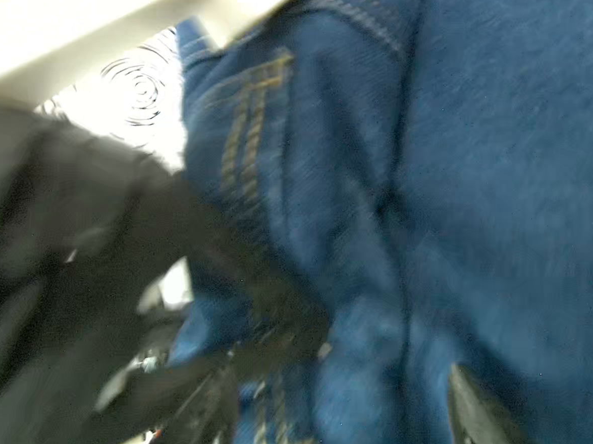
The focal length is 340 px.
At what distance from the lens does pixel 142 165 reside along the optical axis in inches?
3.19

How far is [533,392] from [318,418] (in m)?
0.062

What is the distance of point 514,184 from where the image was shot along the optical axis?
0.274 feet

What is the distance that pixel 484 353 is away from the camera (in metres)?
0.092

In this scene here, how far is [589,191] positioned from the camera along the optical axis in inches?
2.79

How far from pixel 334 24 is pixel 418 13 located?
1.36 inches

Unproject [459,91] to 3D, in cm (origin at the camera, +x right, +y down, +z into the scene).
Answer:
(5.0, -3.7, 9.6)

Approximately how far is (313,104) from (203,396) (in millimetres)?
75

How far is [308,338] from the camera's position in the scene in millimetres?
110

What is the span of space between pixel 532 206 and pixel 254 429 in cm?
10.0

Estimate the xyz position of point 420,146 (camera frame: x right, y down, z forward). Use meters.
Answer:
(0.041, -0.023, 0.106)

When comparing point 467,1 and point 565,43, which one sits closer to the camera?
point 565,43

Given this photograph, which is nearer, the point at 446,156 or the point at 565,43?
the point at 565,43

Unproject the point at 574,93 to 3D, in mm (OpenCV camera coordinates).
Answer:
(67, -29, 71)

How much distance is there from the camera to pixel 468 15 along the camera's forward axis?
9.3 centimetres

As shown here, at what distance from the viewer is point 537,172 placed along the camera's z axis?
0.259 feet

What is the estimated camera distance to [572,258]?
0.245 feet

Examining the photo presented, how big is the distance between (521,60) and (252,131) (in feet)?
0.248

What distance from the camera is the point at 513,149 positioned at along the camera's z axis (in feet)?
0.272

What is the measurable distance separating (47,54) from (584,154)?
11.2 cm

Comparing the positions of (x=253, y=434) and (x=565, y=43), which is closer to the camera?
(x=565, y=43)
